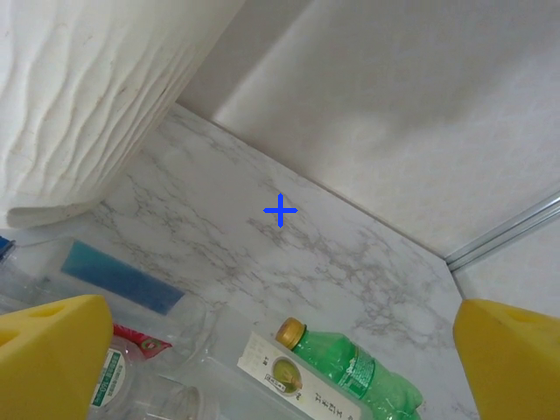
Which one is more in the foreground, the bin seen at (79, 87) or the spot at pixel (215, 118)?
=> the bin seen at (79, 87)
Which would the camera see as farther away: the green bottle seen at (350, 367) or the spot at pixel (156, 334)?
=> the green bottle seen at (350, 367)
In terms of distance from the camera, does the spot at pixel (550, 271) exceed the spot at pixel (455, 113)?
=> yes
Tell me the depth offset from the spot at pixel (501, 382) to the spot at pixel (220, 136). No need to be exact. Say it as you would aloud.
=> forty-five centimetres
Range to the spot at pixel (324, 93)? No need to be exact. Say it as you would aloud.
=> fifty-one centimetres
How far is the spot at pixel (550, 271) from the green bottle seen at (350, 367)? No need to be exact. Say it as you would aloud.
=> fifty-nine centimetres
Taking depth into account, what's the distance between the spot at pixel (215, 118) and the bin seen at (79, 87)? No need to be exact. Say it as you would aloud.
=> thirty-seven centimetres
